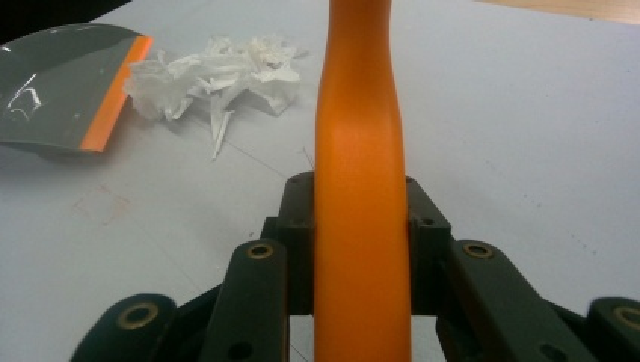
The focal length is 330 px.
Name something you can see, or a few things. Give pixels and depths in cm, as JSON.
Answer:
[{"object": "orange handle", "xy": [360, 227], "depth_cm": 7.8}]

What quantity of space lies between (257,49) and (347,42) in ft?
0.763

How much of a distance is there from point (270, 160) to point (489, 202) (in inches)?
6.04

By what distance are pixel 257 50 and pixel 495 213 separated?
240 mm

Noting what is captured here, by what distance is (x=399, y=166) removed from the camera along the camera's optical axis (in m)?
0.084

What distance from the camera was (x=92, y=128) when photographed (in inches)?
11.06

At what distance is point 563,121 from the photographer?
0.230 meters

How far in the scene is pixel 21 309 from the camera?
0.672ft

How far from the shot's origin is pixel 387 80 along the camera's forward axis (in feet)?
0.304

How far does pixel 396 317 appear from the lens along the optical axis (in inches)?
2.84

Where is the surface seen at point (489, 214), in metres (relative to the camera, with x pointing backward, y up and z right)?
(-0.194, -0.020, 0.101)

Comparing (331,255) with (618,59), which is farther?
(618,59)

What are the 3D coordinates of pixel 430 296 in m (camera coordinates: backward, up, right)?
(-0.078, -0.028, 0.027)

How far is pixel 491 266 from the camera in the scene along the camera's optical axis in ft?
0.214

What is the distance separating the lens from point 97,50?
0.354 metres

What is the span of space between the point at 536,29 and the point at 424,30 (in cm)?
10.0

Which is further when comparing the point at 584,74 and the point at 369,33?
the point at 584,74

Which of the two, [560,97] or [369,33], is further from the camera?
[560,97]
